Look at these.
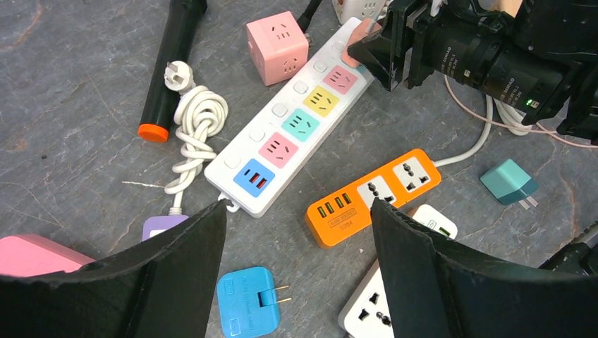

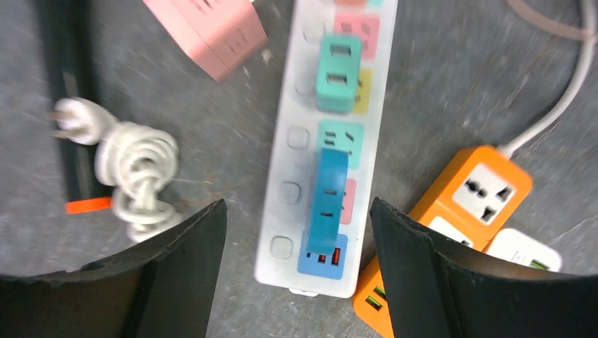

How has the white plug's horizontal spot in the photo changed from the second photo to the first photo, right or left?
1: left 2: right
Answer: 2: right
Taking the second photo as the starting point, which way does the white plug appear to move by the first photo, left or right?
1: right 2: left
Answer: 1: right
